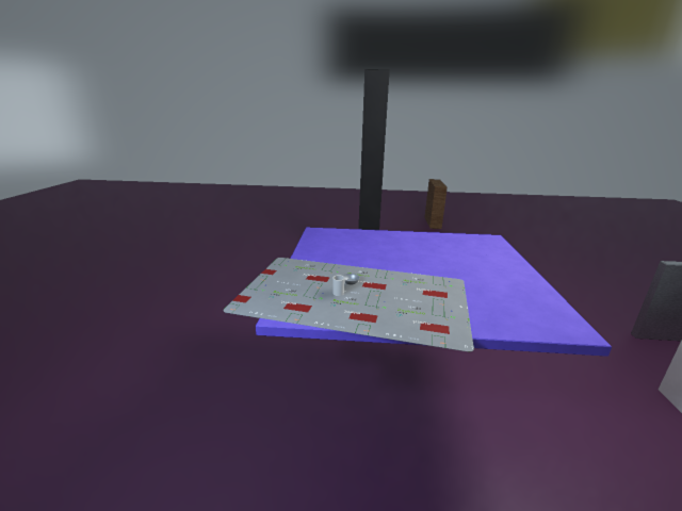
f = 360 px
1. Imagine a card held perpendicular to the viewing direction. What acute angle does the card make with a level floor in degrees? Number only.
67
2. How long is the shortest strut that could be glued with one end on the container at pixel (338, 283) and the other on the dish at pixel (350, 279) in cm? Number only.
4
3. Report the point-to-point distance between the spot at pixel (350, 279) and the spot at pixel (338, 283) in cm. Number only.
11
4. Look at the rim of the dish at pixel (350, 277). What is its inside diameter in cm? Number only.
5
